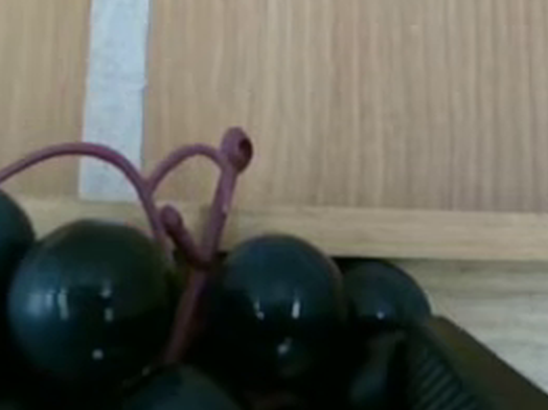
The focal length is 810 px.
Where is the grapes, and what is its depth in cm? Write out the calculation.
Location: (149, 346)
Edge pixels: (17, 355), (163, 257)
Apparent span = sqrt((163 - 17)^2 + (355 - 257)^2) = 176 px
Real span ≈ 2.1 cm
Depth = focal length * real span / apparent span = 810 * 2.1 / 176 = 9.7 cm
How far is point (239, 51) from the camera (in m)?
0.166
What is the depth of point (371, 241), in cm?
13.4
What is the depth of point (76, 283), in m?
0.095
